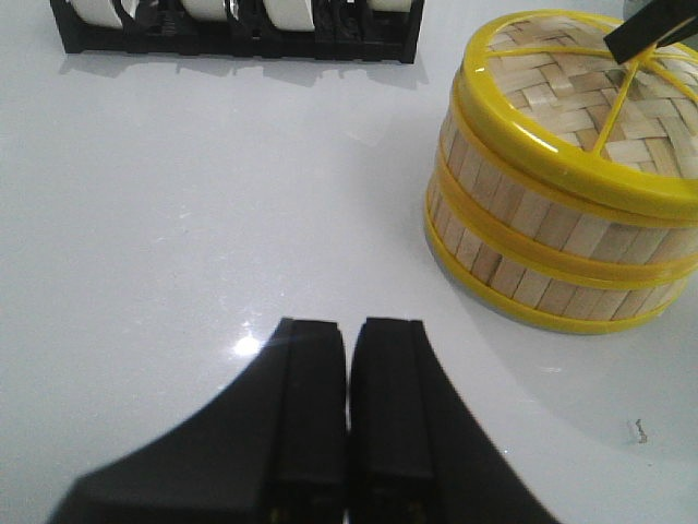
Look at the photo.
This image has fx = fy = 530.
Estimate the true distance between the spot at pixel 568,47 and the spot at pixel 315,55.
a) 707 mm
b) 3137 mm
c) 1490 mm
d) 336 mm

d

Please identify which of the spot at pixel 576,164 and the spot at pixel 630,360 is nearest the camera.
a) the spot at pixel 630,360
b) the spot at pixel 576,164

b

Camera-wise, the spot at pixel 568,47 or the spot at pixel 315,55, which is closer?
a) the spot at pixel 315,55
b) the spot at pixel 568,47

b

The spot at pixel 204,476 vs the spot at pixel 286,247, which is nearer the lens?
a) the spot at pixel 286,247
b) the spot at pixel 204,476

b

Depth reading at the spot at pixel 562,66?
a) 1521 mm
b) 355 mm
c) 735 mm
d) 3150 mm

b

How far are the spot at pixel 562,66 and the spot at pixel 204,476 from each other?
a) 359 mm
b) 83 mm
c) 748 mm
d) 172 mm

a

